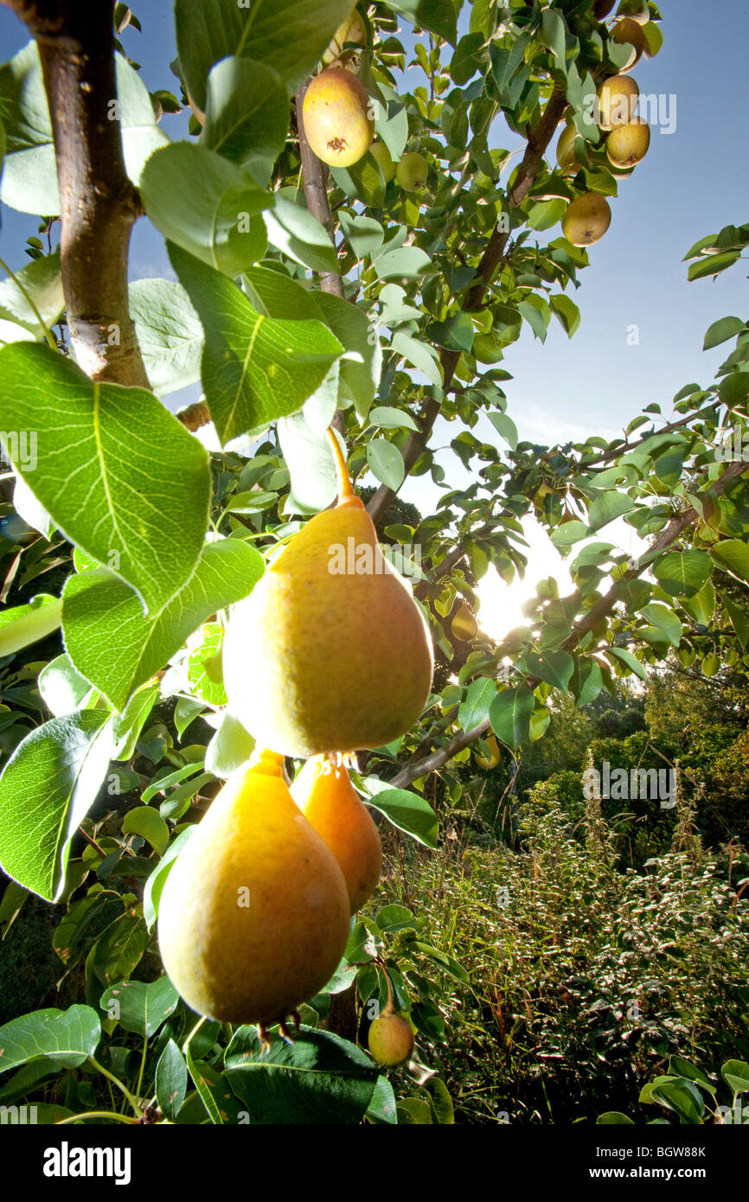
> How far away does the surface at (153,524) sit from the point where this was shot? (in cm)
19.5
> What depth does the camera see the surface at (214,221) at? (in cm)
19.4
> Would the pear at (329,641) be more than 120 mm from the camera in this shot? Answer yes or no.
Yes
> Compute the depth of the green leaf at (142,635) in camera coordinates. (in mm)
230
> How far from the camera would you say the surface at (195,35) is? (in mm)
202
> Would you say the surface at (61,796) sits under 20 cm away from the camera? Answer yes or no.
No
